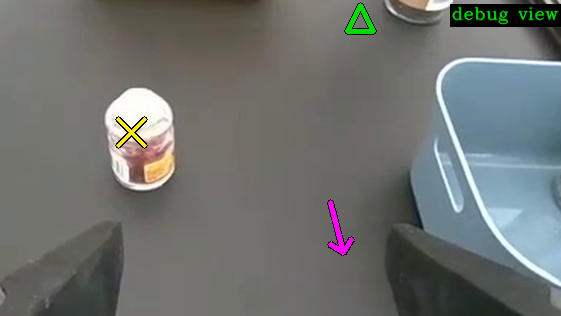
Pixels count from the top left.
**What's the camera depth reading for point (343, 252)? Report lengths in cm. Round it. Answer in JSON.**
{"value_cm": 31}

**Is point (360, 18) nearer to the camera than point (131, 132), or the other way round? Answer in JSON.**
{"value": "point (131, 132)"}

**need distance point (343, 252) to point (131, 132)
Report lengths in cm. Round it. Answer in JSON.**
{"value_cm": 15}

